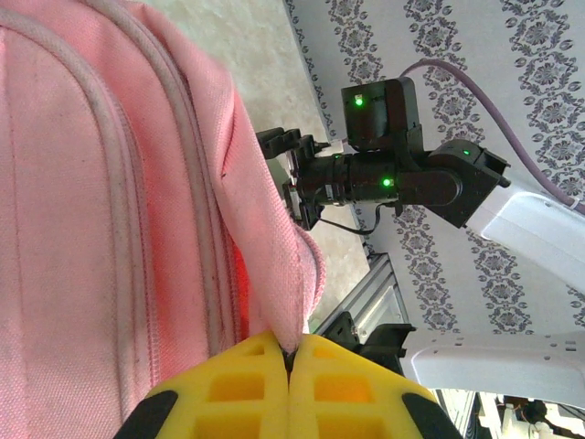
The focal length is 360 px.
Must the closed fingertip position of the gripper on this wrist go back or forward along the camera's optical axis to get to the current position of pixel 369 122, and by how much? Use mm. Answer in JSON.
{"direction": "forward", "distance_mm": 259}

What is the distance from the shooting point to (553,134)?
1.839ft

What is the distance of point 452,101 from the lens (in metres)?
0.63

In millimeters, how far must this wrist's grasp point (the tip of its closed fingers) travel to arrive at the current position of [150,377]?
47

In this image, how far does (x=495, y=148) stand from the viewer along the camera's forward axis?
612mm

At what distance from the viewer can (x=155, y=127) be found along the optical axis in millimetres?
115

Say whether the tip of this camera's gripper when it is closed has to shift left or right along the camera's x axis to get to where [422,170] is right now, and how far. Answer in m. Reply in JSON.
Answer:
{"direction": "right", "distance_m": 0.125}

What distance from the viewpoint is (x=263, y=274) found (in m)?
0.09

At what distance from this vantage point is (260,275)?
8.8cm

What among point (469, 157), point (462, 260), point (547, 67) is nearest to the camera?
point (469, 157)

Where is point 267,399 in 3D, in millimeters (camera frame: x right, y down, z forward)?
(-4, 31, 62)

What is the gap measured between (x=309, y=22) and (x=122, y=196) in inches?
29.45

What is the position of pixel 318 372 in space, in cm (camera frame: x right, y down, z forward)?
(0.6, 3.1, 7.1)

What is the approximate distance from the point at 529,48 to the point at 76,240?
2.199 feet

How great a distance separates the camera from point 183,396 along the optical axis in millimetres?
63

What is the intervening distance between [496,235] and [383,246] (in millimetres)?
476

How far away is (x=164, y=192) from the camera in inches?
4.50

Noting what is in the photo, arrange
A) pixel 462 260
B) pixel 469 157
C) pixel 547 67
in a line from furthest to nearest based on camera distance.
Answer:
pixel 462 260
pixel 547 67
pixel 469 157

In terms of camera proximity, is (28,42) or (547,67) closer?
(28,42)

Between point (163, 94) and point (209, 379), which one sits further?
point (163, 94)

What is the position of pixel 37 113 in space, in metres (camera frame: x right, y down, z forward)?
(-0.077, -0.032, 0.109)

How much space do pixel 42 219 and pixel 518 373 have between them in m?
0.43

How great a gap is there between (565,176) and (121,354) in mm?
685

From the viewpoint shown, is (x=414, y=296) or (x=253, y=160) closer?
(x=253, y=160)

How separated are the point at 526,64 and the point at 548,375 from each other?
0.46 m

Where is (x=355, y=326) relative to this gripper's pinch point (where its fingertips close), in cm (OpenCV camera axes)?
(11.7, 15.8, 55.0)

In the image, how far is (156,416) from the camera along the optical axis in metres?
0.06
